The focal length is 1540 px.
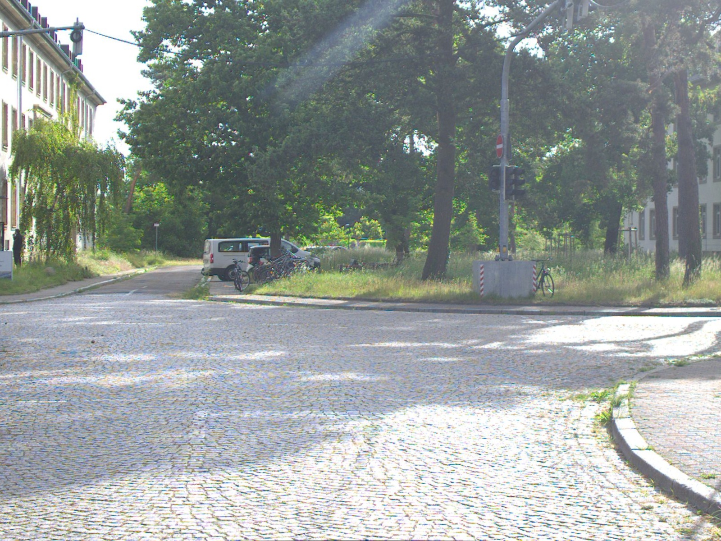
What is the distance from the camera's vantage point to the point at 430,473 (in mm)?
10642

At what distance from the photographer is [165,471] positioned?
10.4 meters

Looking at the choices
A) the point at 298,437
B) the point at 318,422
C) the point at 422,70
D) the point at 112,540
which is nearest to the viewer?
the point at 112,540

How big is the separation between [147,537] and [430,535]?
1.52 metres

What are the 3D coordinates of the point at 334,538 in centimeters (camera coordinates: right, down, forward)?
(-14, 140, 813)

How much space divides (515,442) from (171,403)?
381 cm

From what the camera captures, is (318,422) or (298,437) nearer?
(298,437)

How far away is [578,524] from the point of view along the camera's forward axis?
8.85 meters

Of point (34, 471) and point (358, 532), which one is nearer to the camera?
point (358, 532)

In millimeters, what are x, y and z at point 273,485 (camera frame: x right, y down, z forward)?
(-552, 1356, 9784)

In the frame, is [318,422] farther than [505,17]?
No

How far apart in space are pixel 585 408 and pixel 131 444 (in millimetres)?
5435

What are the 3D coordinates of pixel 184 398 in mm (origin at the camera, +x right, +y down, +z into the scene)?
(-1744, 1260, 15303)

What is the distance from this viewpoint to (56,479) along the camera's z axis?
32.9 ft

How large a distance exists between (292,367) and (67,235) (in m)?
51.0

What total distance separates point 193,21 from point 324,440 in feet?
155

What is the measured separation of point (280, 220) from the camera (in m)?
59.0

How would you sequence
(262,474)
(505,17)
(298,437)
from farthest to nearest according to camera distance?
1. (505,17)
2. (298,437)
3. (262,474)

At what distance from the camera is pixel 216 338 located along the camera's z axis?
2419 centimetres

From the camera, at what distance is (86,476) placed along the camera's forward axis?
33.4ft

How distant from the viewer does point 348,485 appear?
985cm

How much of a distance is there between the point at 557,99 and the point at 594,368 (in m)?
22.5

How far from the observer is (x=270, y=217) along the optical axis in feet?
192
